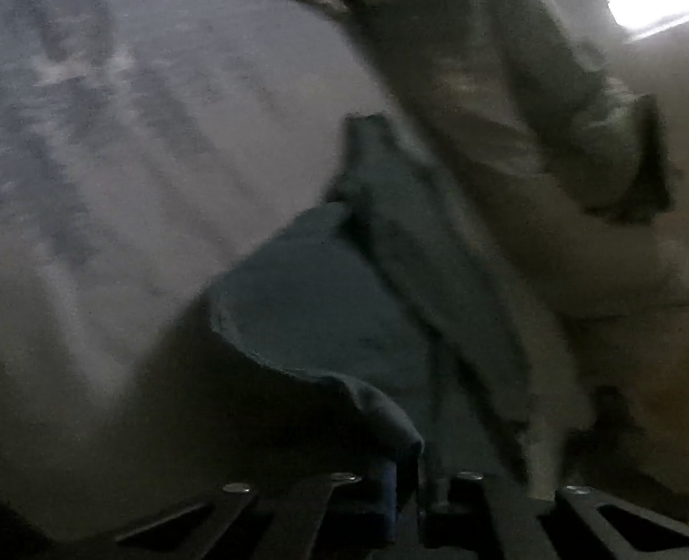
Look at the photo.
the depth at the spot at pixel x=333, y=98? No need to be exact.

57 centimetres or so.

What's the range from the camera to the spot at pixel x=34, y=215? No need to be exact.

About 23 centimetres.

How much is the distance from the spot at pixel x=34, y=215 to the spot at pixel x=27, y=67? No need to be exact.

Best guess: 11 centimetres.

